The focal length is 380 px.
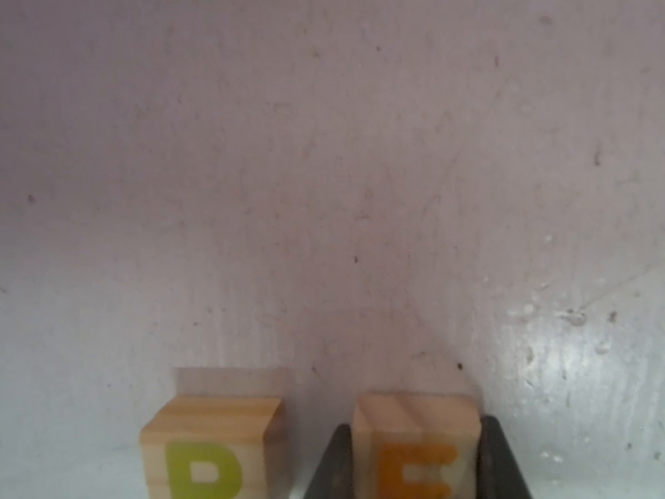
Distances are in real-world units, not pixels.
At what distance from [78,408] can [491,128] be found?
0.130 m

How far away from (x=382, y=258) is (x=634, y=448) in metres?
0.081

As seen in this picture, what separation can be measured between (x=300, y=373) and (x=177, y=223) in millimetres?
47

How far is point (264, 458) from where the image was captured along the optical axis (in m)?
0.094

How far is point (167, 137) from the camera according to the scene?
3.77 inches

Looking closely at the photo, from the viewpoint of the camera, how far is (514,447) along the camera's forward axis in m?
0.095

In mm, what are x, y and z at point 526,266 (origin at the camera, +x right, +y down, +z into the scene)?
(47, 4, 84)

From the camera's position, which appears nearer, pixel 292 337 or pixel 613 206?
pixel 613 206

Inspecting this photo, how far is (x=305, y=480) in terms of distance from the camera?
0.109 meters

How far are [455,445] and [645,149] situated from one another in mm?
76

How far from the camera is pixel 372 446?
8.7 centimetres

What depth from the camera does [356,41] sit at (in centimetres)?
8.2

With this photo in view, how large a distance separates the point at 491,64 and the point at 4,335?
0.461ft

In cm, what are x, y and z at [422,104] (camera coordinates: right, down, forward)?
(2.1, -3.1, 8.2)

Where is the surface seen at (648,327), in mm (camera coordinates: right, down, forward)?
(77, 18, 81)

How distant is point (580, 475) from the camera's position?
0.093 meters

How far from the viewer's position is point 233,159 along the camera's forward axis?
0.094 metres

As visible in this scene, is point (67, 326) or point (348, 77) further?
point (67, 326)

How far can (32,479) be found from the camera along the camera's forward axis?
0.127m

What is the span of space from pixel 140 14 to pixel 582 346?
0.417ft
